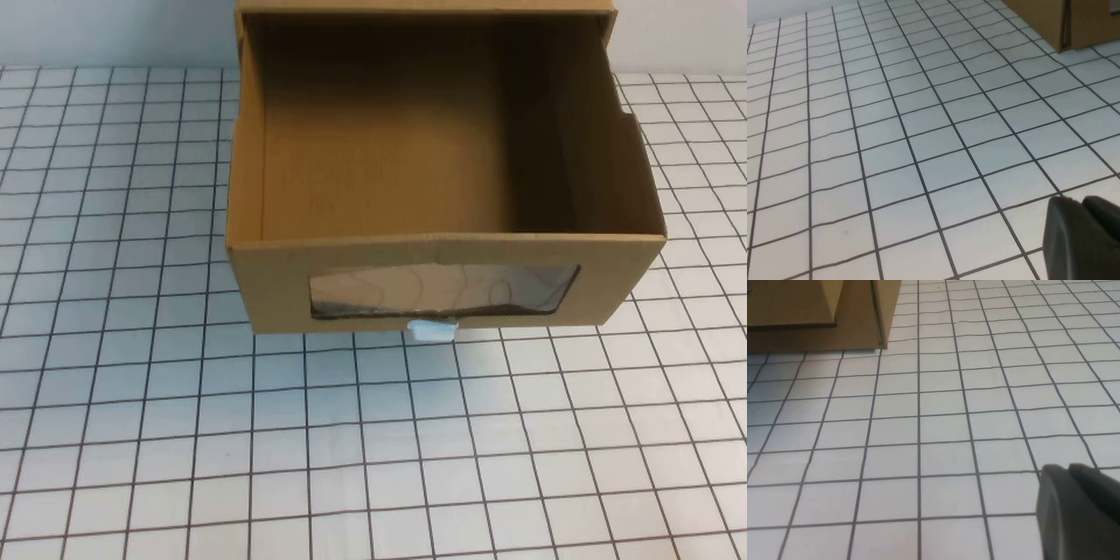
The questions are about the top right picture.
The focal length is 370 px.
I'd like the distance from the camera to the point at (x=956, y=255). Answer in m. 0.260 m
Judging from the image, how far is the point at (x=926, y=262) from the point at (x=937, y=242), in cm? 1.7 cm
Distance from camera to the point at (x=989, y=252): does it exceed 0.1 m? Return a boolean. true
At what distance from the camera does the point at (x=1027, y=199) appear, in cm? 29.1 cm
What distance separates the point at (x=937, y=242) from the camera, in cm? 27.0 cm
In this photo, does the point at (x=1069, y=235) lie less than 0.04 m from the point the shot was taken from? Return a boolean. false
